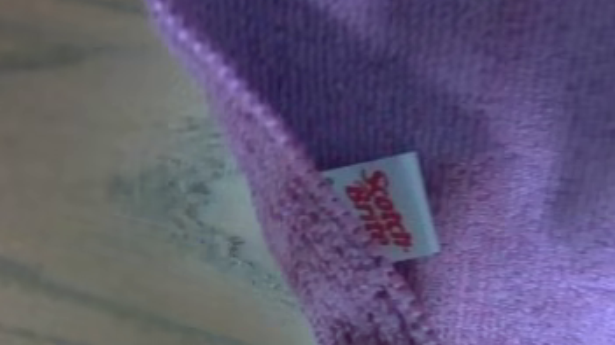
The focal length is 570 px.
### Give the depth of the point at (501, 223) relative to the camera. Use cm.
Approximately 11.2 cm.

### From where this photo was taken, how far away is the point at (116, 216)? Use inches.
Approximately 5.4 in.

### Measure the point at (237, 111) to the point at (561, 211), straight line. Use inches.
Approximately 2.6 in.

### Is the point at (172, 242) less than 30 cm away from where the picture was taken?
Yes.

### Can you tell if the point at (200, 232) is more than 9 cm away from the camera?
Yes.

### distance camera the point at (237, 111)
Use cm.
Approximately 11.2 cm.

